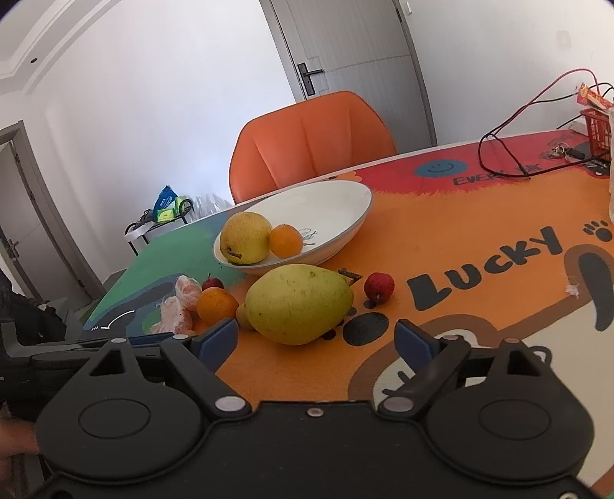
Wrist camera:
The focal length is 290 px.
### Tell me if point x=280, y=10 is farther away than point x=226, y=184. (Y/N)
N.

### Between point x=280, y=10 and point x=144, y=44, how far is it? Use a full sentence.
A straight line from point x=144, y=44 to point x=280, y=10 would be 1.03 meters long.

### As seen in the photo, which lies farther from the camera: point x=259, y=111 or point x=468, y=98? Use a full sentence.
Of point x=259, y=111 and point x=468, y=98, the one farther from the camera is point x=259, y=111.

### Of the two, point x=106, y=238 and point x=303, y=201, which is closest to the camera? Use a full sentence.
Between point x=106, y=238 and point x=303, y=201, the one more in the foreground is point x=303, y=201.

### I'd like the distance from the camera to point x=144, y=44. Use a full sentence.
Point x=144, y=44 sits 1.39 meters from the camera.

